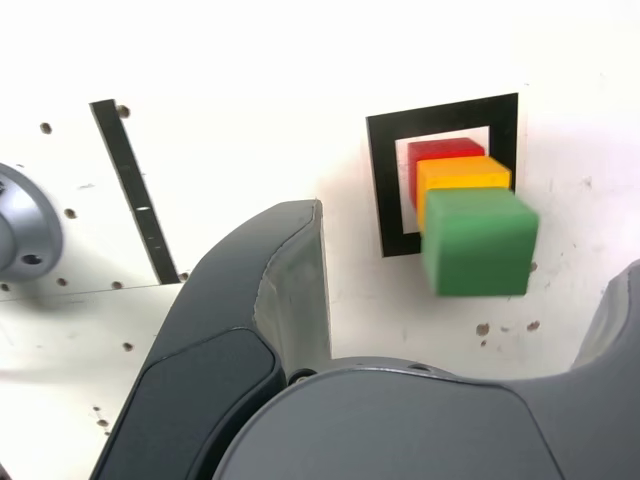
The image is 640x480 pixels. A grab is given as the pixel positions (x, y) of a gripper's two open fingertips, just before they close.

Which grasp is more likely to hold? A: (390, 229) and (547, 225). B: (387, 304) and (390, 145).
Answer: A

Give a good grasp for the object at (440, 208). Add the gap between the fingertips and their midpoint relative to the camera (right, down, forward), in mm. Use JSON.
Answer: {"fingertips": [[400, 227], [539, 210]], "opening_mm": 67, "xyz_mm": [75, -11, 194]}

